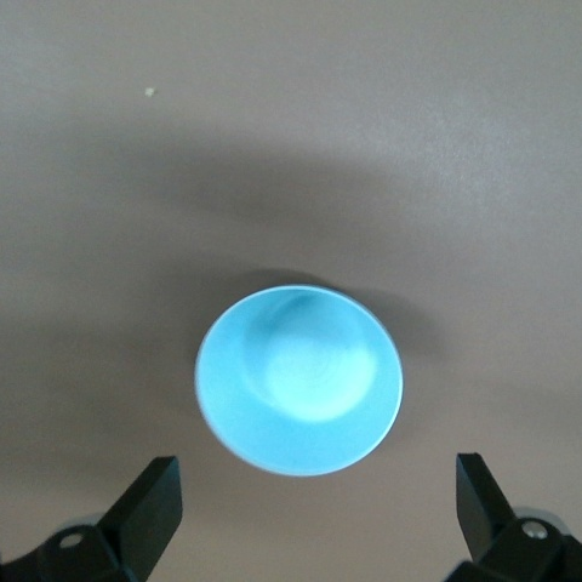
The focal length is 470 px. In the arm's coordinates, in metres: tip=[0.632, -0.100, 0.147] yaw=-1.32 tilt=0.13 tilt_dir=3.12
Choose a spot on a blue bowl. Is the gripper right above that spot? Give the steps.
Blue bowl: pixel (300, 375)
Where the gripper would land: (338, 330)
Gap right in the picture ~ -0.026 m
Gap up in the picture ~ -0.032 m
Picture right, in the arm's axes = (cos(yaw), sin(yaw)) = (cos(-1.32), sin(-1.32)) = (0.248, -0.969)
Picture up, in the arm's axes = (-sin(yaw), cos(yaw)) = (0.969, 0.248)
Move = gap right * picture right + gap up * picture up = -0.026 * (0.248, -0.969) + (-0.032) * (0.969, 0.248) = (-0.037, 0.017) m
Target = tip + move = (0.632, -0.100) + (-0.037, 0.017) = (0.595, -0.083) m
Distance to move = sqrt((-0.037)**2 + 0.017**2) = 0.041 m
Lined up (within 0.02 m)? 0.041 >= 0.02, so no
